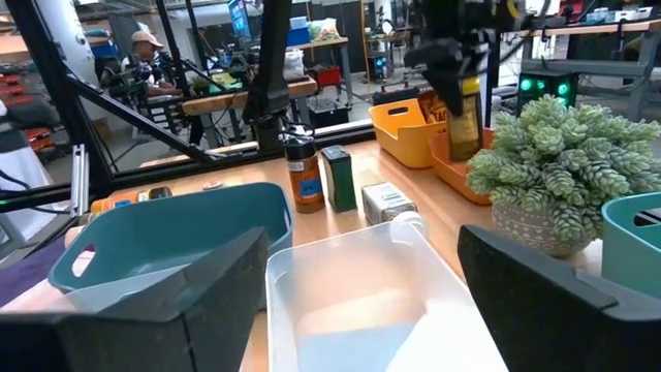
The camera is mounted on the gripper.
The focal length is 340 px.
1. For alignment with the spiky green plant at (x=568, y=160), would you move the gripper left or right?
right
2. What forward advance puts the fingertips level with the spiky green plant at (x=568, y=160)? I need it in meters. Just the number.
0.17
